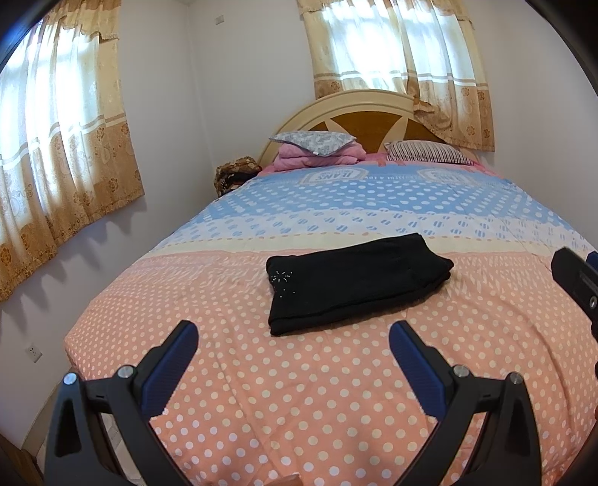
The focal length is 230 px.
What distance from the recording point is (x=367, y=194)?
2.507 ft

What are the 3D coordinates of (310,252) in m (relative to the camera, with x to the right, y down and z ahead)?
(0.023, 0.020, 0.480)

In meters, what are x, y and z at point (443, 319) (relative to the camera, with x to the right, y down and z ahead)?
(0.201, 0.102, 0.262)

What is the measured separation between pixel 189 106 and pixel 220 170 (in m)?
0.776

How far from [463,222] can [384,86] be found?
1532 mm

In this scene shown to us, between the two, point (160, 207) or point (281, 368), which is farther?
point (160, 207)

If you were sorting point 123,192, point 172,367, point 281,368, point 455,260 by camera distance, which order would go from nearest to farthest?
point 172,367 → point 281,368 → point 455,260 → point 123,192

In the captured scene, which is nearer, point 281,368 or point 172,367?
point 172,367

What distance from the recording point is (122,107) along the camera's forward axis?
937 millimetres

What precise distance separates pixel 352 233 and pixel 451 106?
5.631 feet

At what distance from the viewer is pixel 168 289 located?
0.417m

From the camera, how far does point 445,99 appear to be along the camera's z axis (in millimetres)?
1301

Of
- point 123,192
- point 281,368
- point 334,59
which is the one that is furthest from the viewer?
point 334,59

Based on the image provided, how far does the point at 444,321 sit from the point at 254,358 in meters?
0.259

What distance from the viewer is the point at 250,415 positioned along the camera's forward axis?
19.1cm

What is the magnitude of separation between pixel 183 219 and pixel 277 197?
1157 mm

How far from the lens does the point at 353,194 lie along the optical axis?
2.552 feet

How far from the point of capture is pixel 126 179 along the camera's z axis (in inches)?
42.68

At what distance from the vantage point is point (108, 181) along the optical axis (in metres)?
0.943

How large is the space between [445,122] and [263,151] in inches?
61.14

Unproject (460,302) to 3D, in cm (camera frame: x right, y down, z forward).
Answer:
(24.1, 8.4, 27.4)

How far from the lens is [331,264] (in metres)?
0.381

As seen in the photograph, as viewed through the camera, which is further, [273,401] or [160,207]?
[160,207]
